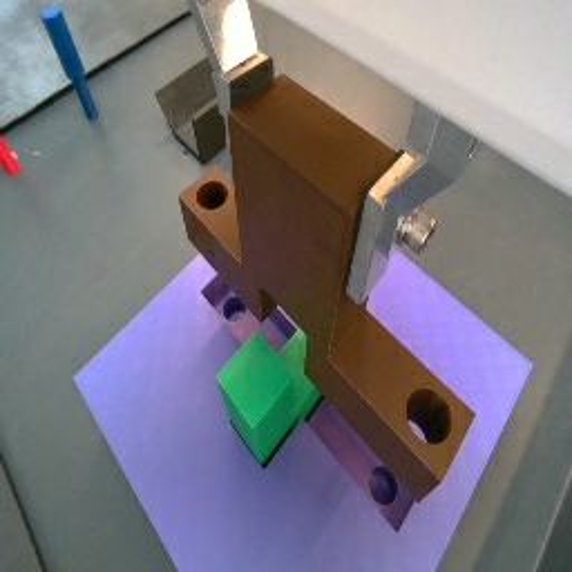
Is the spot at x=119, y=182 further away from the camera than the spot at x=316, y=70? no
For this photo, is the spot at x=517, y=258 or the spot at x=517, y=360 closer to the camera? the spot at x=517, y=360
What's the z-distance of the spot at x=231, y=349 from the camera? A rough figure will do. 252 mm
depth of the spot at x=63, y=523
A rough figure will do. 256 mm
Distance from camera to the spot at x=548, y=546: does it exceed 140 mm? yes
